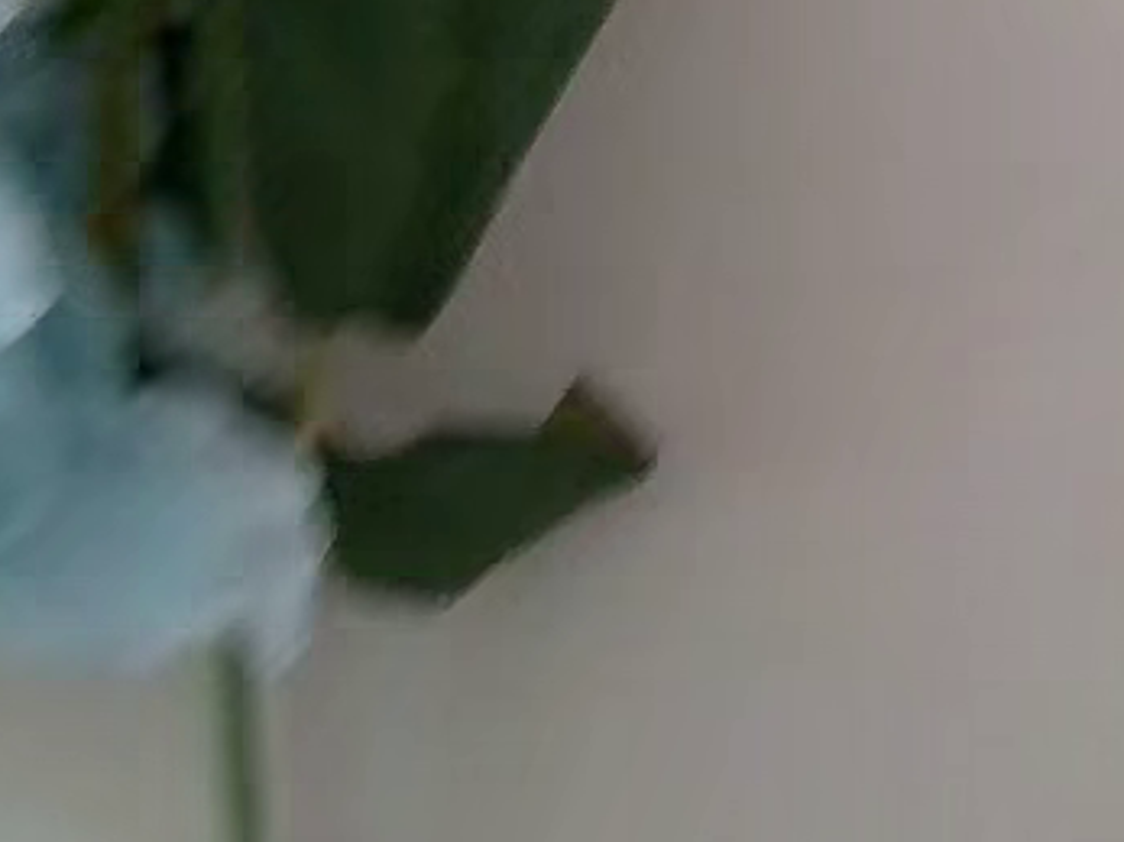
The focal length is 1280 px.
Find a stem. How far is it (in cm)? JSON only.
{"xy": [244, 765], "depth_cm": 16.7}
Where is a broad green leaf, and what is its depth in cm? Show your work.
Position in the image: (445, 513)
Edges: (334, 538), (648, 460)
Size in the image = √((648 - 334)² + (538 - 460)²) = 324 px
Real size ≈ 4.2 cm
Depth = focal length · real size / size in the image = 1280 · 4.2 / 324 = 16.6 cm
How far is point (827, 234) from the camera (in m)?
0.168
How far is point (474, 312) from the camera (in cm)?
16.7
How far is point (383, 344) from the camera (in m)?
0.167
